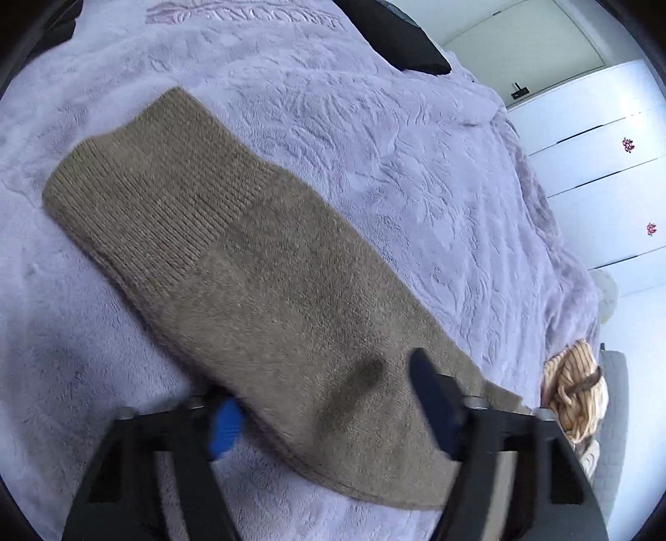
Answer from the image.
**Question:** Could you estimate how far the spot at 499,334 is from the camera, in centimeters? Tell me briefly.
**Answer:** 22.5 centimetres from the camera.

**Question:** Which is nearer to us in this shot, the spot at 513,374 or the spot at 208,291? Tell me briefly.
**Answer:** It's the spot at 208,291.

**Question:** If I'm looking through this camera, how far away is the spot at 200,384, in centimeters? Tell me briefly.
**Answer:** Somewhere near 7.0 centimetres.

